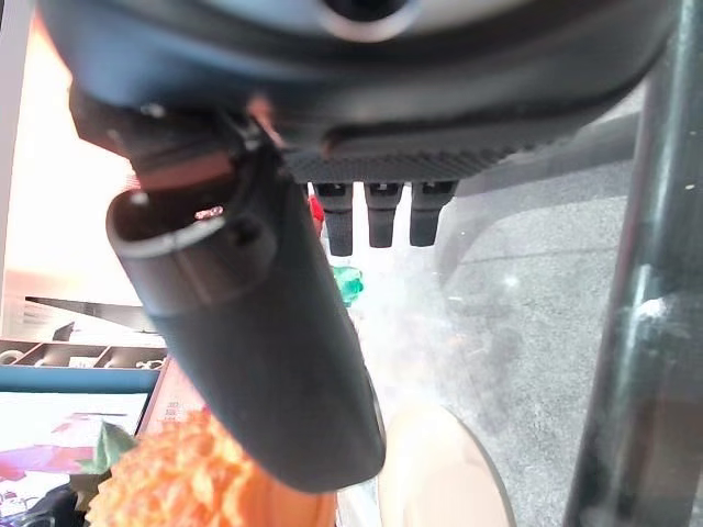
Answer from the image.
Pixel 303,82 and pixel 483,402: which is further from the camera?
Pixel 483,402

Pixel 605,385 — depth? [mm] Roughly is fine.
181 millimeters

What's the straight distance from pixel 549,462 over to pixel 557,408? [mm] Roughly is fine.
36 millimeters

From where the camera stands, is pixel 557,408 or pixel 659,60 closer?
Pixel 659,60

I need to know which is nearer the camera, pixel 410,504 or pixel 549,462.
Pixel 549,462

